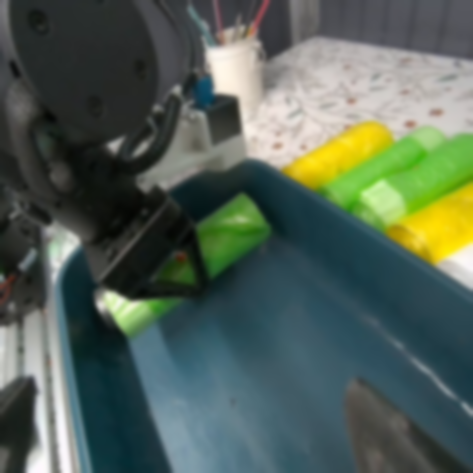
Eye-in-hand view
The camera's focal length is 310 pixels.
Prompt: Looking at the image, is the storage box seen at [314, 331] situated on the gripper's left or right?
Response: My answer: right.

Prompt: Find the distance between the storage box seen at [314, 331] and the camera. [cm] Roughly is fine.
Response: I'd estimate 27 centimeters.

